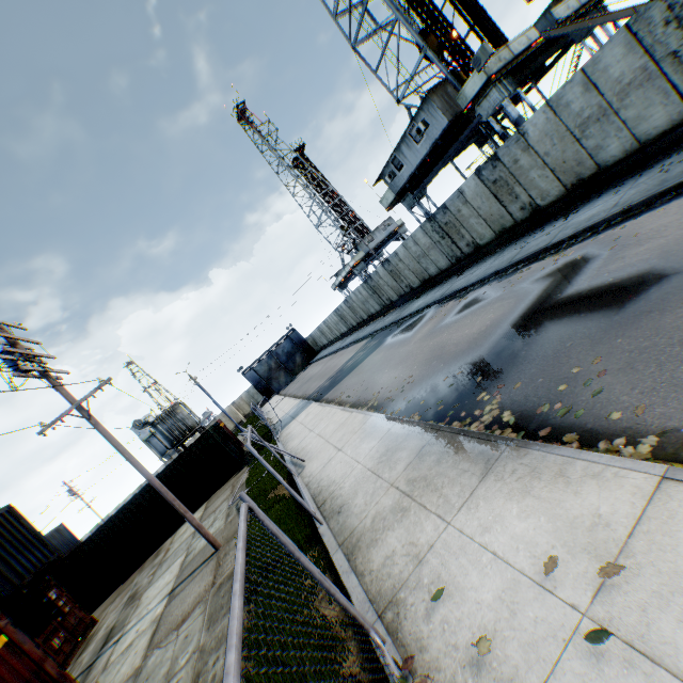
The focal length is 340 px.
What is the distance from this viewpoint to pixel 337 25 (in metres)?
22.9

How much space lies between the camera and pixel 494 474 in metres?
4.43

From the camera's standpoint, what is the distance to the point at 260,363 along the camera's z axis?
2132 inches

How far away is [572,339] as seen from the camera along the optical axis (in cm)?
599

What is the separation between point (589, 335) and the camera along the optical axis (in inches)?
225

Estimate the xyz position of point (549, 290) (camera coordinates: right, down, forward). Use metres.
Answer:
(5.15, -1.26, 8.48)

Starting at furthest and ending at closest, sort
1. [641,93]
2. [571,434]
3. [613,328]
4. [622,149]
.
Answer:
[622,149]
[641,93]
[613,328]
[571,434]

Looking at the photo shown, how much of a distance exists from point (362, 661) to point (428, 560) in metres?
1.36

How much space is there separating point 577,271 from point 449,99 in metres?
14.6

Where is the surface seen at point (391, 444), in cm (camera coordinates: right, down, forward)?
(109, 226, 748)

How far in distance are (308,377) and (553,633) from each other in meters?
35.6

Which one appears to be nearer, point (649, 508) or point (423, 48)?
point (649, 508)

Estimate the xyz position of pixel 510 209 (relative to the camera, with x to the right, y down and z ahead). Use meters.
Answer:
(7.14, -5.57, 14.42)

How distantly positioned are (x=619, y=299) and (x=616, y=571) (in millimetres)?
5015

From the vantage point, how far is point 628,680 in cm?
213

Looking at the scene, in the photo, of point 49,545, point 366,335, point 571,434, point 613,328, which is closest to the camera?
point 571,434

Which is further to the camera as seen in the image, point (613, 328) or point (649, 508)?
point (613, 328)

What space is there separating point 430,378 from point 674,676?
7684 millimetres

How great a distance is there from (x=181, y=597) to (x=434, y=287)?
19.0m

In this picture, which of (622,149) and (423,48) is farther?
(423,48)

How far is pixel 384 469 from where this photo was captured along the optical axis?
6.77 meters

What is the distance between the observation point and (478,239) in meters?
16.8

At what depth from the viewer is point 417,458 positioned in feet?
20.2
